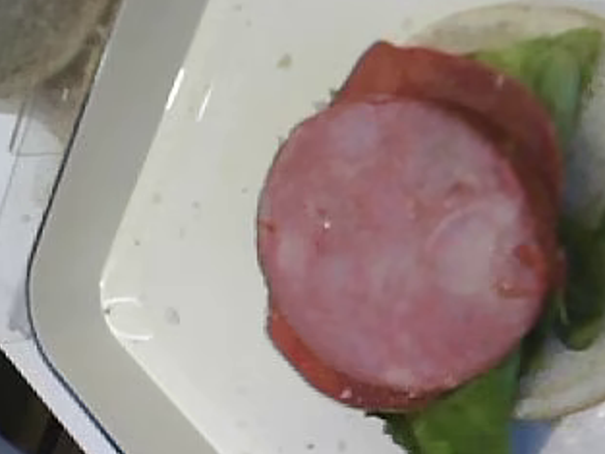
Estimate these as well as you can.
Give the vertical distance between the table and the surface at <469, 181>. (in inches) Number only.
1.4

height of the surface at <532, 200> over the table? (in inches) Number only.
1.2

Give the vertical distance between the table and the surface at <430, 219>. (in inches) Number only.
1.5

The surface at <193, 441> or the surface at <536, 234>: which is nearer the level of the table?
surface at <193, 441>

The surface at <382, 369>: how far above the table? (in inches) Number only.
1.4

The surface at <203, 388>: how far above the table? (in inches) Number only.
0.0

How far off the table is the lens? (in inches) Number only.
7.6

